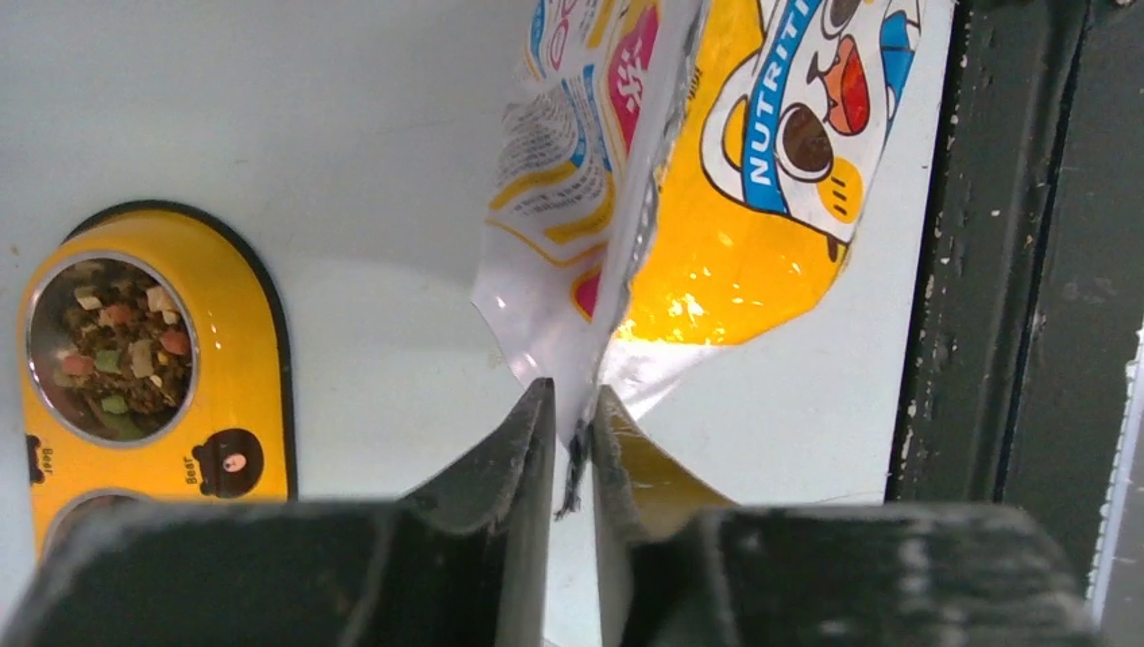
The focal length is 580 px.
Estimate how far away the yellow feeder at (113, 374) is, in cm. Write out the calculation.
Actual size ≈ 18.9 cm
Opposite edges: (20, 384), (287, 358)
Size in pixels = √((287 - 20)² + (384 - 358)²) = 268 px
Depth = focal length × actual size / size in pixels = 580 × 18.9 / 268 = 40.9 cm
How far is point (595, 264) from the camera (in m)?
0.167
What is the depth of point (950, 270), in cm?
35.3
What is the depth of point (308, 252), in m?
0.417
